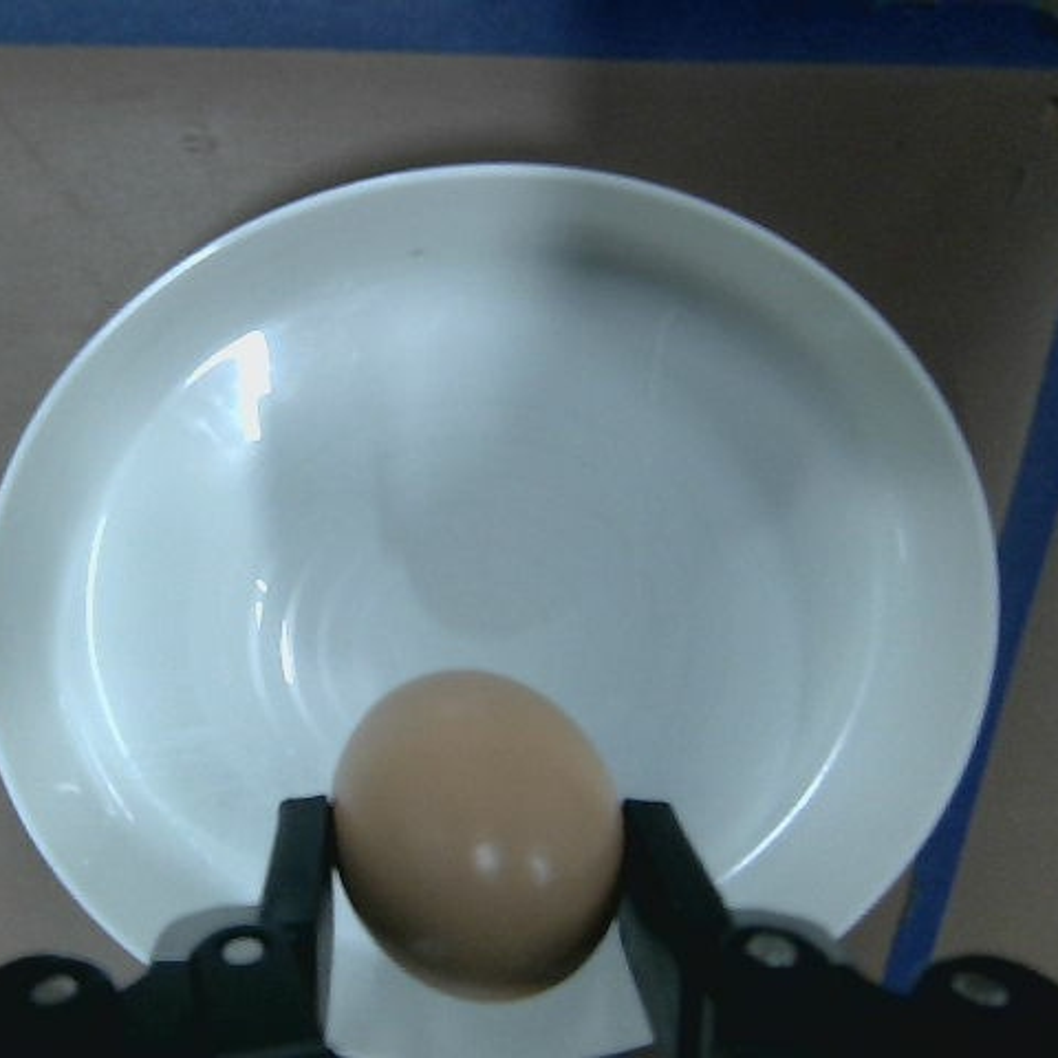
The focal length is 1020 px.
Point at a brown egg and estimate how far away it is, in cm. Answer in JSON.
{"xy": [481, 832], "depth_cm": 13.2}
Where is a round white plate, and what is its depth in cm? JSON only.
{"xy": [549, 428], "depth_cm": 18.4}
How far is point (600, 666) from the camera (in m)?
0.202
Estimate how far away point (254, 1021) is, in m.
0.098
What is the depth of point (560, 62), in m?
0.166
